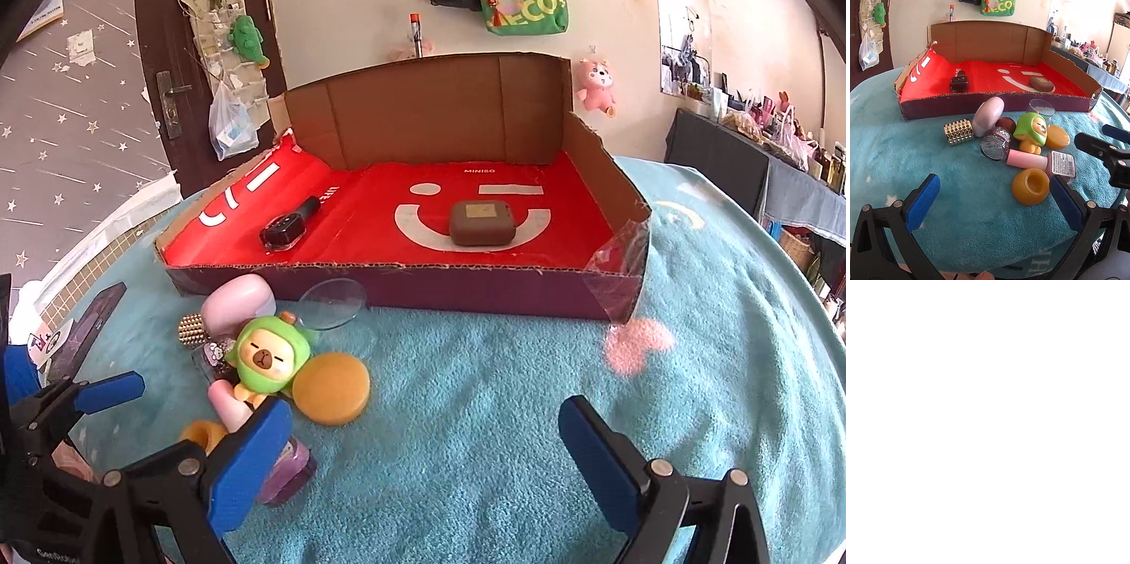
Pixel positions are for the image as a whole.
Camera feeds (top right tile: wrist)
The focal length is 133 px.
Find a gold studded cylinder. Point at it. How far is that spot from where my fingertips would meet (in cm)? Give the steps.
Where the fingertips would meet: pixel (993, 172), depth ≈ 13.1 cm
Gold studded cylinder: pixel (958, 132), depth ≈ 14.1 cm
Forward = object depth - fingertip depth = 14.1 - 13.1 = 1.0 cm
Right of the fingertips ≈ -3.8 cm
Down from the fingertips ≈ -4.1 cm
Distance = √(forward² + right² + down²) = √(1.0² + (-3.8)² + (-4.1)²) = 5.7 cm
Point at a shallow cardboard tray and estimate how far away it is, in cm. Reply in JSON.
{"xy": [962, 104], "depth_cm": 17.0}
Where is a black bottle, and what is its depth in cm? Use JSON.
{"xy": [959, 83], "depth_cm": 21.2}
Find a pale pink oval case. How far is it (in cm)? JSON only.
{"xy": [988, 116], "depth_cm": 13.8}
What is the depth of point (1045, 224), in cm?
9.7
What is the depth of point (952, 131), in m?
0.139
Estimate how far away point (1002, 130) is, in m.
0.138
